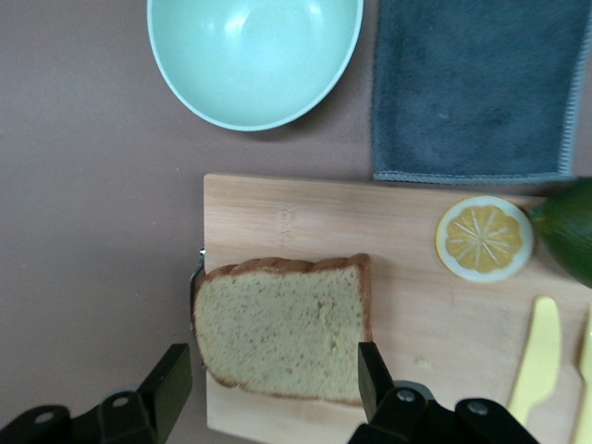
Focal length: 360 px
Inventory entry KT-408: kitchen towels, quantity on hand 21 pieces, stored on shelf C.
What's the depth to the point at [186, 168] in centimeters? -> 29.7
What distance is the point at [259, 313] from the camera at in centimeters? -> 27.4
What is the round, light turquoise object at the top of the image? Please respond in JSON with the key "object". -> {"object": "bowl"}
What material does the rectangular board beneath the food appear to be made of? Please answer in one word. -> Wood
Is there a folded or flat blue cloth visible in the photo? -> Yes, there is.
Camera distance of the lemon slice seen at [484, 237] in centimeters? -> 23.3
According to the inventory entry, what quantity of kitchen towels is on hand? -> The quantity on hand is 21 pieces.
